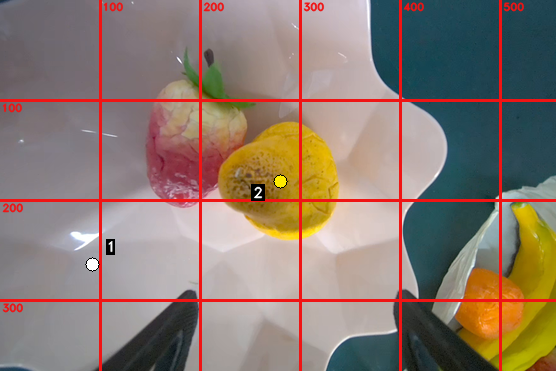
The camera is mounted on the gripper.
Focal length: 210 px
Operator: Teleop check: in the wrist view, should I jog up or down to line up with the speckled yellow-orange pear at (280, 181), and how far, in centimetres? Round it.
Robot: up 5
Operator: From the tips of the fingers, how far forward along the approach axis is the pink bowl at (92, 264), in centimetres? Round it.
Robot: 3
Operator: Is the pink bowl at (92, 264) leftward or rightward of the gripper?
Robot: left
